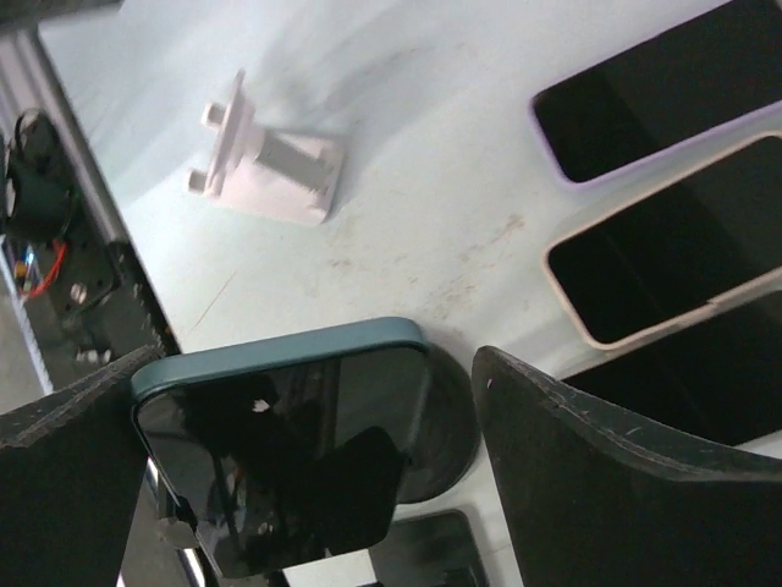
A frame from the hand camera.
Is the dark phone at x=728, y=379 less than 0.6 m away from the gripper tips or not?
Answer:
Yes
